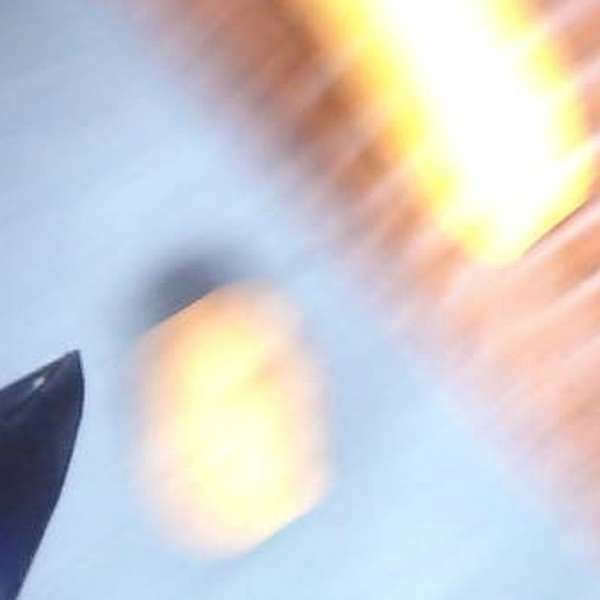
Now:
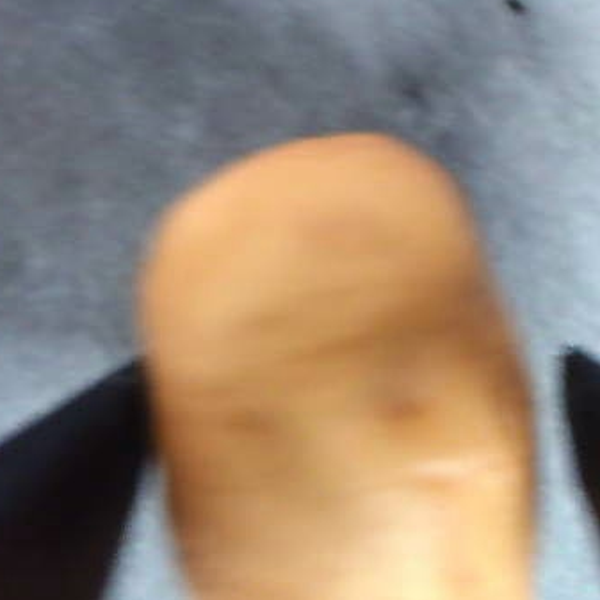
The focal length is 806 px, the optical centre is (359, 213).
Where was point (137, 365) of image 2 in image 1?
on the gripper
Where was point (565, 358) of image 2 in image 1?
on the gripper
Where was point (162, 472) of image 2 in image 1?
moved
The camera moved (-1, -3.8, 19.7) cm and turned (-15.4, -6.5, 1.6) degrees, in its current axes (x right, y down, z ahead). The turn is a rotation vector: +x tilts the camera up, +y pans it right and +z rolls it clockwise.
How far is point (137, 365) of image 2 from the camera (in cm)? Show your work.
Same point in image 1: it moves with the camera, so can't triangulate
Depth by eye ~ 12.5 cm
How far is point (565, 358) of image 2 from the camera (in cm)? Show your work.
Same point in image 1: it moves with the camera, so can't triangulate
Depth by eye ~ 13.0 cm
